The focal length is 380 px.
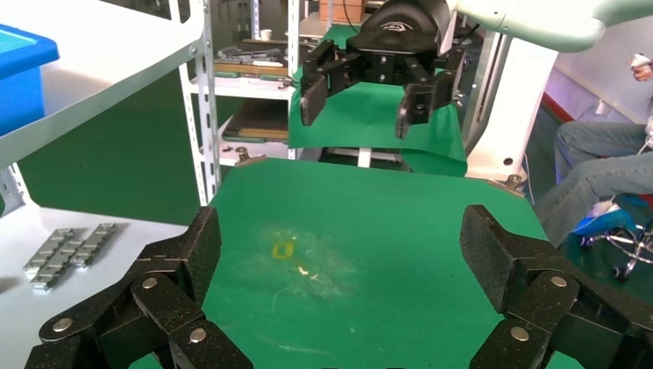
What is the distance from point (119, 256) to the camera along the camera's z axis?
757 mm

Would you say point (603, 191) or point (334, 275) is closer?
point (334, 275)

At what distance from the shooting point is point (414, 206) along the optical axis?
0.750 metres

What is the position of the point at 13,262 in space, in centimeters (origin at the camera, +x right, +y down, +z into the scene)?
(-61.6, 15.4, 71.9)

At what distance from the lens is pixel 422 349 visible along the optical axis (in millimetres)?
483

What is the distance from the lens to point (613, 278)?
1.945 m

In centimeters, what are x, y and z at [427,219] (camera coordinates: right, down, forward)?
(18.7, 6.6, 71.7)

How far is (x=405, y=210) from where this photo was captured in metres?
0.737

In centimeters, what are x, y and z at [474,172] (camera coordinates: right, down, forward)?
(88.4, -7.3, 231.4)

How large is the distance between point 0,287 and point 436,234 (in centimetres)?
79.7

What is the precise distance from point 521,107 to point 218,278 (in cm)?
199.8

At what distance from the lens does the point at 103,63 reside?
1.838 feet

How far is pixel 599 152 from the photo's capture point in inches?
77.19

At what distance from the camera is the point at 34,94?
36.9 cm

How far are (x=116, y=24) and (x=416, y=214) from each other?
60.6cm

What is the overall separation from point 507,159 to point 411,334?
78.44 inches

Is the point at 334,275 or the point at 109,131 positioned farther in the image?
the point at 109,131

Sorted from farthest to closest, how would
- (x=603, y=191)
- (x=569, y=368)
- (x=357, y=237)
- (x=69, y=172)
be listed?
(x=69, y=172), (x=603, y=191), (x=357, y=237), (x=569, y=368)

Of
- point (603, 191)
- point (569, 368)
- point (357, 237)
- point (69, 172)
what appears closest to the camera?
point (569, 368)

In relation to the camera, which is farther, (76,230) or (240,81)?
(240,81)

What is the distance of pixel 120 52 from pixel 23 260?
482 millimetres

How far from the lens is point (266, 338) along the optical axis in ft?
1.562

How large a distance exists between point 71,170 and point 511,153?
2.737m
